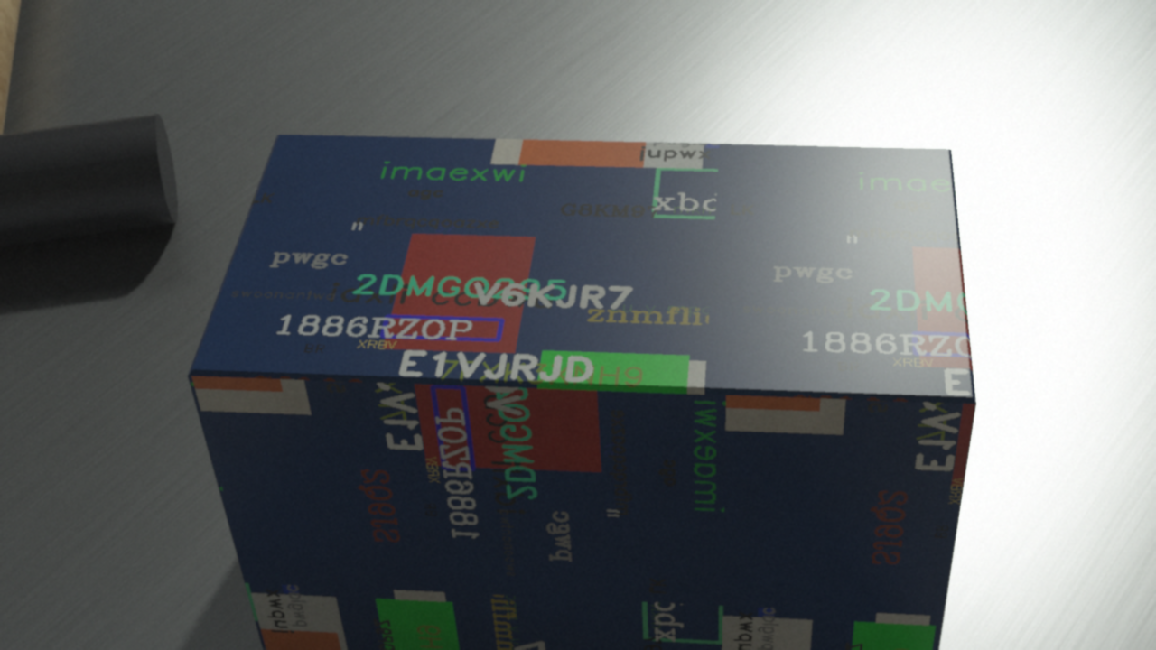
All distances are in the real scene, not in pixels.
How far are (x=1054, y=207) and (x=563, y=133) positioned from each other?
12.5cm

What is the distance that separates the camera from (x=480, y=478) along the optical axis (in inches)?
11.69

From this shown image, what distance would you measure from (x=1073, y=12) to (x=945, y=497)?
0.241 meters

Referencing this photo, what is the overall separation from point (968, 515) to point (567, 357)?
111 mm

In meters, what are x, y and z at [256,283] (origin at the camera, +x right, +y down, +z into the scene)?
(-0.055, -0.007, 0.302)

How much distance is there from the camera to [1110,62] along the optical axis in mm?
468

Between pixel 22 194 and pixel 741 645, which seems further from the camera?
pixel 22 194

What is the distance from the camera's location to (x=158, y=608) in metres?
0.346

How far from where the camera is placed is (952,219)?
0.306 m

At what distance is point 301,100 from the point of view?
0.472m

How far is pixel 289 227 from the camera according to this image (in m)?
0.313

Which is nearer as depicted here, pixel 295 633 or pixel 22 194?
pixel 295 633

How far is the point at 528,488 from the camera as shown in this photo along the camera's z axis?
297 millimetres

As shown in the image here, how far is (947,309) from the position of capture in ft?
0.948

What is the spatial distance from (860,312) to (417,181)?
0.086m

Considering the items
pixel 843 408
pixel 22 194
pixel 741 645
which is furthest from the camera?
pixel 22 194

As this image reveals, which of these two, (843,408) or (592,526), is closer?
(843,408)

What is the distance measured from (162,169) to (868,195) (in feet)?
0.615

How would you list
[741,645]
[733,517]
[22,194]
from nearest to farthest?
[733,517] → [741,645] → [22,194]

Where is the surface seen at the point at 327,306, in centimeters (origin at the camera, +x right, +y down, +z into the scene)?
(-4.2, -0.3, 29.6)

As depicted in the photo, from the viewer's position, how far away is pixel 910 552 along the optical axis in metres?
0.299

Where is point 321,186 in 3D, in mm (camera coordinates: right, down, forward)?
(-47, -25, 321)

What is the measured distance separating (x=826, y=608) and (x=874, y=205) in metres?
0.072
